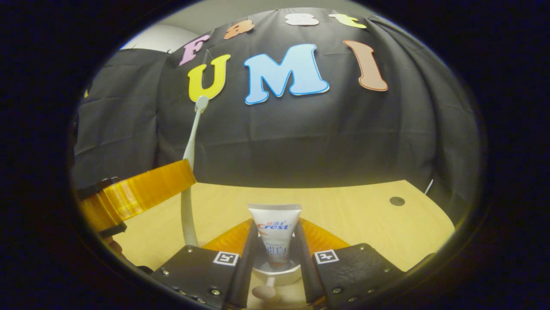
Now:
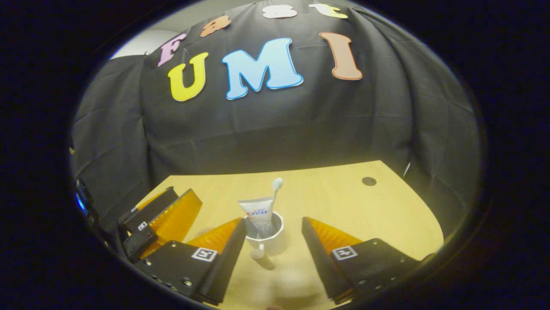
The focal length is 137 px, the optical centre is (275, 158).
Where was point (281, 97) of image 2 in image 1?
[305, 105]
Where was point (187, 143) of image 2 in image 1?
[197, 147]
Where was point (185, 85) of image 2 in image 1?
[204, 86]
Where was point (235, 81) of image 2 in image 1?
[256, 85]
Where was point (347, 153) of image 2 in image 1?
[372, 171]
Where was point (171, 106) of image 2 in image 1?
[186, 107]
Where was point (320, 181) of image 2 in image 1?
[345, 201]
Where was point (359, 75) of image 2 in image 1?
[385, 87]
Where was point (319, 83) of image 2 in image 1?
[345, 91]
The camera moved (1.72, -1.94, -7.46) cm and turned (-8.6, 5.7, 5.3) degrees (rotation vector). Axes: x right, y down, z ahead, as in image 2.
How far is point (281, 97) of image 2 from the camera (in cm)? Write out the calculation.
In image 1: (305, 105)
Lens distortion: too large to triangulate
Depth ~ 51.9 cm
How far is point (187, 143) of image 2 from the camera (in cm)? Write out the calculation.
In image 1: (197, 147)
Lens distortion: too large to triangulate
Depth ~ 66.3 cm
